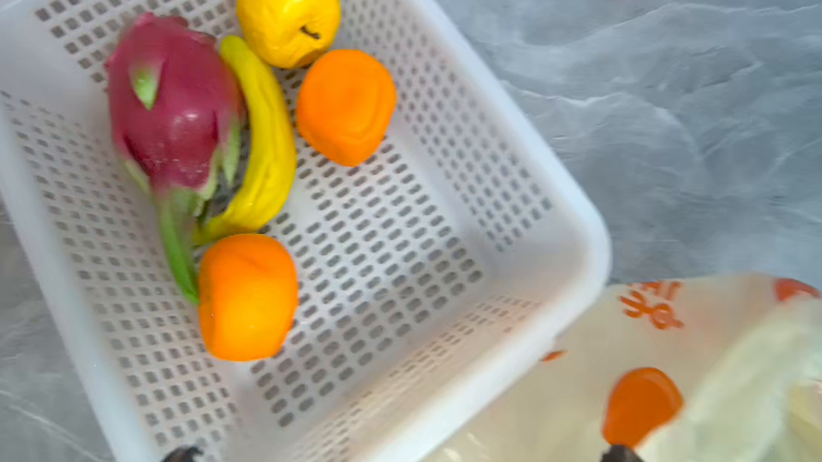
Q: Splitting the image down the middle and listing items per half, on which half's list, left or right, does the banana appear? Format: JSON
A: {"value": "left"}
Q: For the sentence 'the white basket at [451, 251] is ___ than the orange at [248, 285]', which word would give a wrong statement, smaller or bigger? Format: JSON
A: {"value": "smaller"}
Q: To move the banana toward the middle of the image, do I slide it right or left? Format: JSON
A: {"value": "right"}
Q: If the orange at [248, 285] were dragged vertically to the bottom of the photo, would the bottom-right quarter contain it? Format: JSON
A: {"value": "no"}
